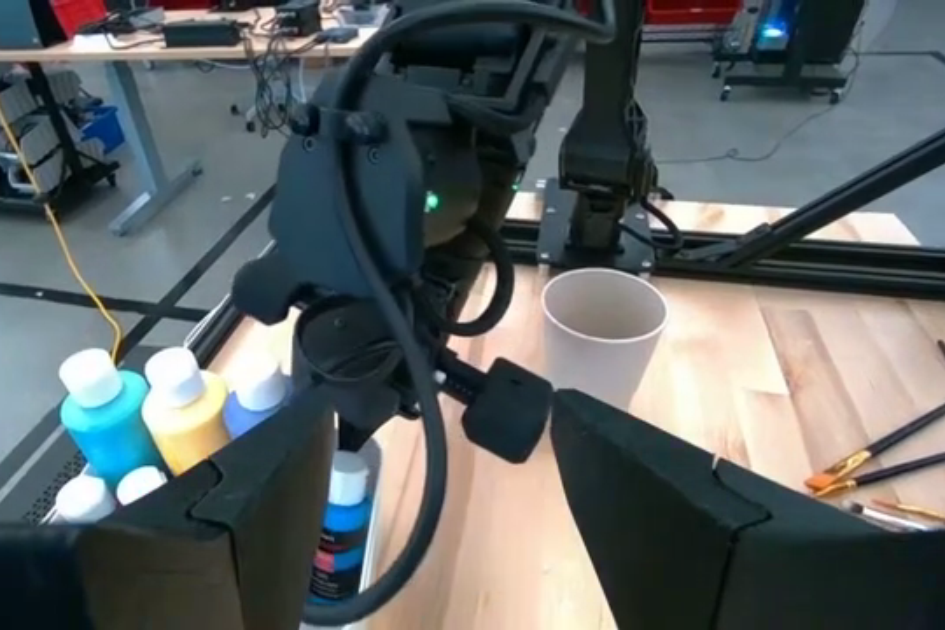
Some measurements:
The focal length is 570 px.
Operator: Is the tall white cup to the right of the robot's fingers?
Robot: Yes.
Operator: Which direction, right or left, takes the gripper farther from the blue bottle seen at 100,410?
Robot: Right.
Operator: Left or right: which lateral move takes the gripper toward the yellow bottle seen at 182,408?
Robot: Left.
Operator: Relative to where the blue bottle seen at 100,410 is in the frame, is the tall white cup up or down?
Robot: Up.
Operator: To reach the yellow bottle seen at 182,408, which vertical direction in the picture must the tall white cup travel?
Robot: Down.
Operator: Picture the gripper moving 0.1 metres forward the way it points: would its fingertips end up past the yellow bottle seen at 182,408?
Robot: No.
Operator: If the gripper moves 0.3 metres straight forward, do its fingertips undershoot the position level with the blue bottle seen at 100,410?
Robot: No.
